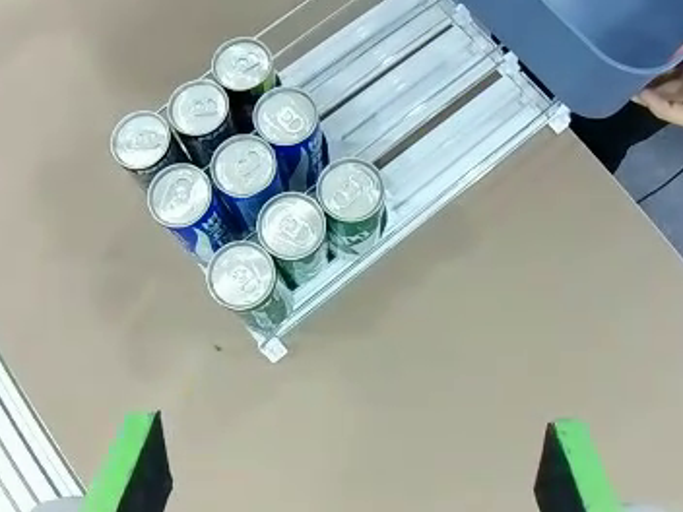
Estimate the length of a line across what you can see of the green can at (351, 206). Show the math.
Real size ≈ 4.7 cm
Edges: (323, 206), (385, 206)
Size in pixels = 385 - 323 = 62 px
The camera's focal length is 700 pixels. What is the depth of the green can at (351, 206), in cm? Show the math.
Depth = focal length · real size / size in pixels = 700 · 4.7 / 62 = 53.1 cm
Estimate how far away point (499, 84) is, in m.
0.689
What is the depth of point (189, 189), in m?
0.527
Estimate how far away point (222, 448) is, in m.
0.616
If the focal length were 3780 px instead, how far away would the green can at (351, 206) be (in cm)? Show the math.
Depth = focal length · real size / size in pixels = 3780 · 4.7 / 62 = 286.5 cm
